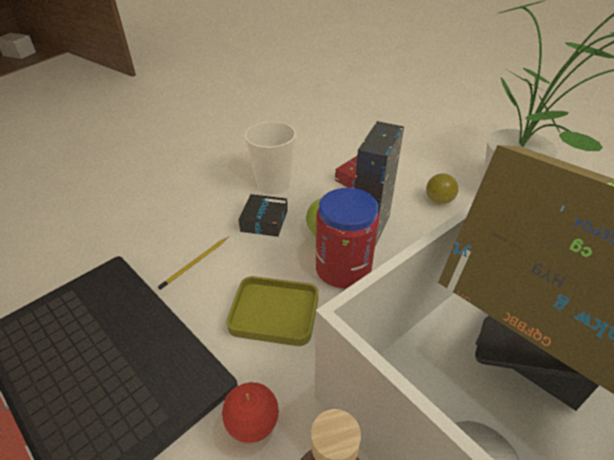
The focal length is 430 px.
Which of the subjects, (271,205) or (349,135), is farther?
(349,135)

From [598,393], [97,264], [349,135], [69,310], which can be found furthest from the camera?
[349,135]

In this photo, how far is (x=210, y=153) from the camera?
36.27 inches

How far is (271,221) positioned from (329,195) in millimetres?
148

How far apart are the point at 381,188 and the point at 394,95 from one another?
0.593 meters

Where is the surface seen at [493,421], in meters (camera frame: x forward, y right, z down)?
(0.494, 0.213, 0.219)

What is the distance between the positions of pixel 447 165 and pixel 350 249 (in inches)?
16.21

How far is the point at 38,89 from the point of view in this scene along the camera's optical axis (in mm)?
1161

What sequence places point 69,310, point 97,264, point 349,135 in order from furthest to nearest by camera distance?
point 349,135 → point 97,264 → point 69,310

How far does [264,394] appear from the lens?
1.531 feet

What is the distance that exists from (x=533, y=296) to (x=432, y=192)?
0.382 m

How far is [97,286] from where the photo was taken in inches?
24.97

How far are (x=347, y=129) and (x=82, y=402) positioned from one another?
744 mm

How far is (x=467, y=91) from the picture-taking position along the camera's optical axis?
1141 millimetres

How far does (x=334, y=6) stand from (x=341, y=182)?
1.198 m

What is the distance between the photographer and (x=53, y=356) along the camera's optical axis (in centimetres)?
54.7

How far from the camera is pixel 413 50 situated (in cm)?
136.3

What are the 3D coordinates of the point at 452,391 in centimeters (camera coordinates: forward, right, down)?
(52.1, 17.5, 19.5)

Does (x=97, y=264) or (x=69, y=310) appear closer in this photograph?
(x=69, y=310)

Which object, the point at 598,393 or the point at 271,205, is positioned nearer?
the point at 598,393

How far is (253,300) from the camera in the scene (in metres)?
0.625

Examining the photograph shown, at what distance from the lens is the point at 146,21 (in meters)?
1.590

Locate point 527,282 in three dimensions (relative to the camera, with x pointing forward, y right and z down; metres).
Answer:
(0.406, 0.207, 0.049)
